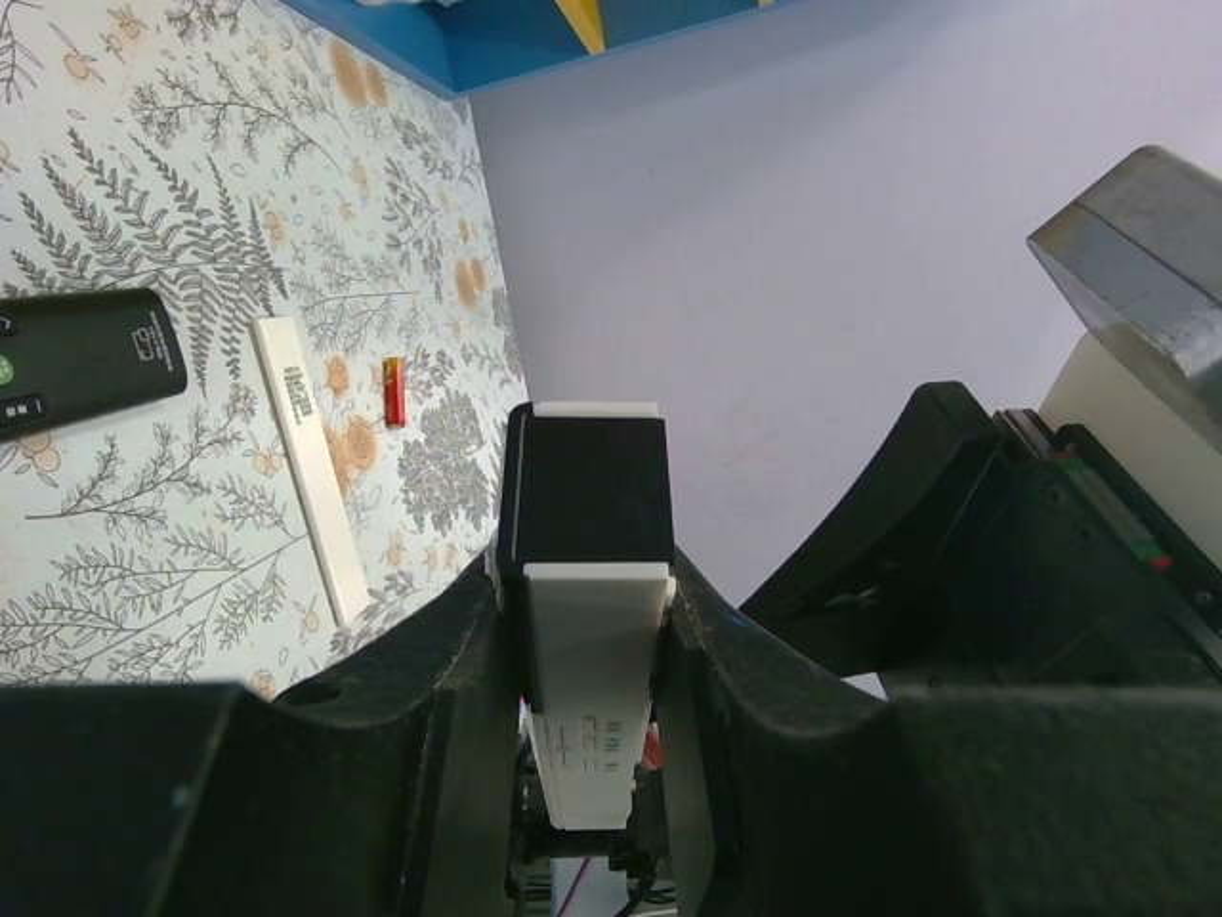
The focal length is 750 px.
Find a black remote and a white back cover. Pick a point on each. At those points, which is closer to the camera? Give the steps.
Black remote: pixel (75, 363), depth ≈ 22.9 cm
White back cover: pixel (306, 469), depth ≈ 35.4 cm
Compare the depths: 22.9 < 35.4
Answer: black remote
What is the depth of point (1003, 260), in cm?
67.3
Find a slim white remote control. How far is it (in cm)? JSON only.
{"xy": [596, 660], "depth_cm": 11.4}
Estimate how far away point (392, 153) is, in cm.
51.4
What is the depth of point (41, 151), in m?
0.245
